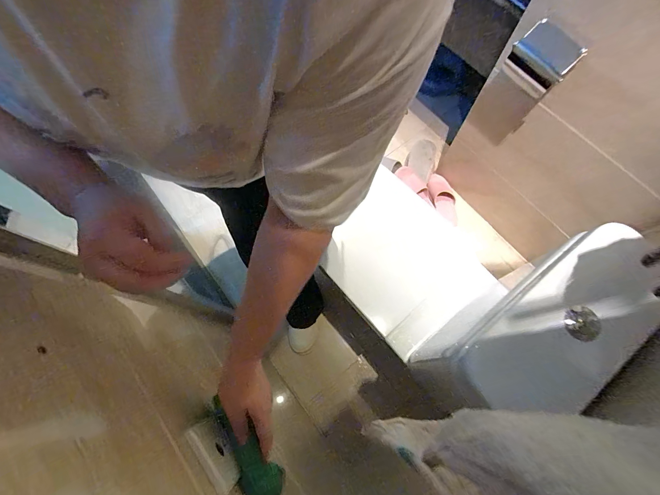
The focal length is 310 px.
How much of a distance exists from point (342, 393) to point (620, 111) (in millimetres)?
1059

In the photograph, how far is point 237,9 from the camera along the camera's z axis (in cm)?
16.8

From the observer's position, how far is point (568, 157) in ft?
2.609

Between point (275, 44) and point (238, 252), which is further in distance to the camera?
point (238, 252)

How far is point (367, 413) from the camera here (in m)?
1.060

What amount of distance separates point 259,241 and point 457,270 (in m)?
0.583

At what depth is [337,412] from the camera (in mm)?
1094

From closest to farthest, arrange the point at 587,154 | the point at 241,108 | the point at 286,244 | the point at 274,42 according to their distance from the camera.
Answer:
the point at 274,42
the point at 241,108
the point at 286,244
the point at 587,154

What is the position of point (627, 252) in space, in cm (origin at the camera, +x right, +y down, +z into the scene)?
(46.4, 0.7, 48.9)

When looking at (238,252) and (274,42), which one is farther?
(238,252)

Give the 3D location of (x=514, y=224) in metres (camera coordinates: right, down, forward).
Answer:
(0.702, -0.089, 1.194)

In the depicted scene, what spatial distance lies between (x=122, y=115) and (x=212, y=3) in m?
0.123

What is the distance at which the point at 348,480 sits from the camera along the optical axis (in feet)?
3.231

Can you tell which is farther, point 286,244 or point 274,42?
point 286,244

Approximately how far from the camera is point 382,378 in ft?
3.497

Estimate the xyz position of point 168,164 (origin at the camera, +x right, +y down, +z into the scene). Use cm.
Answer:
(-15.2, -7.8, 29.5)

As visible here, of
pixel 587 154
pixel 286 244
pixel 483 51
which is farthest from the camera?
pixel 483 51

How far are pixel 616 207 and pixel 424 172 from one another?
0.620 m

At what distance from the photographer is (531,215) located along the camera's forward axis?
1105 millimetres

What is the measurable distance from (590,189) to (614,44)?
330mm

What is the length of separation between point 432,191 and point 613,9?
27.91 inches

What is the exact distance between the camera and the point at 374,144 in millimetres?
281

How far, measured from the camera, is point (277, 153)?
271 mm
